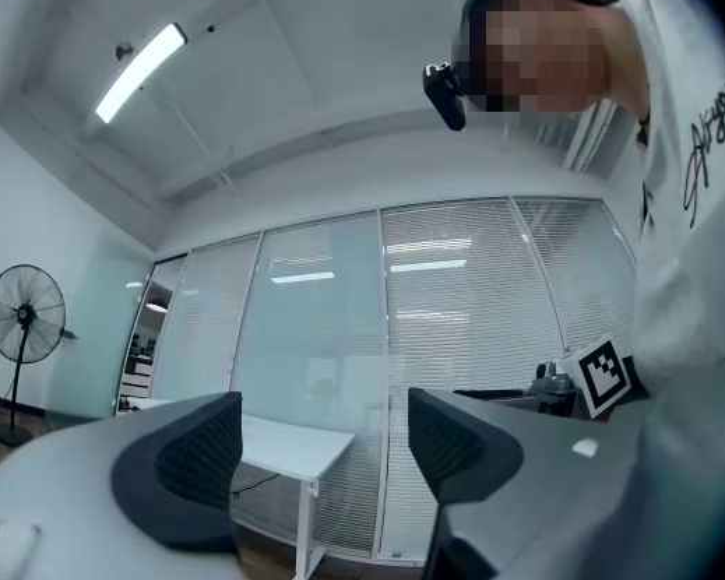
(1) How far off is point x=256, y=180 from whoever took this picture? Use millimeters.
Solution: Roughly 2300 millimeters.
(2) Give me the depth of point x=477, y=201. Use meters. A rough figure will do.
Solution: Estimated at 1.58 meters.
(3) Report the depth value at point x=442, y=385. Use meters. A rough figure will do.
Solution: Around 1.10 meters.
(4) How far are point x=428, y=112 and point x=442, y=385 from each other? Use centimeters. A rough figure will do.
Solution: They're about 263 centimeters apart.
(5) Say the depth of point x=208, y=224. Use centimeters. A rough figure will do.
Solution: The depth is 213 centimeters.
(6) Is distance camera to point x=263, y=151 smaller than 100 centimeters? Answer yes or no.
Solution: no
